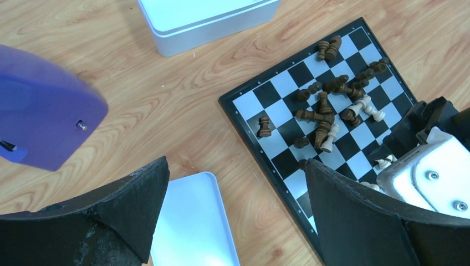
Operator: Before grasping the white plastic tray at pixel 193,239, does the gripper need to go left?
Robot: Yes
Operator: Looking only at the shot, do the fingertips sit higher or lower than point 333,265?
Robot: Higher
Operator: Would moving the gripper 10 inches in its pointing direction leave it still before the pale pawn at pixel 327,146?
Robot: No
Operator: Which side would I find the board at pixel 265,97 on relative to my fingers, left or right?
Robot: Right
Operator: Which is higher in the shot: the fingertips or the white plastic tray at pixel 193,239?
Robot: The fingertips
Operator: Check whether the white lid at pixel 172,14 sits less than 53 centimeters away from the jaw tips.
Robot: Yes
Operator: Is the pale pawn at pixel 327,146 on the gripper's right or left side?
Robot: Right
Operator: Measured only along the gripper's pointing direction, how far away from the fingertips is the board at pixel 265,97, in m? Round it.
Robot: About 0.18 meters
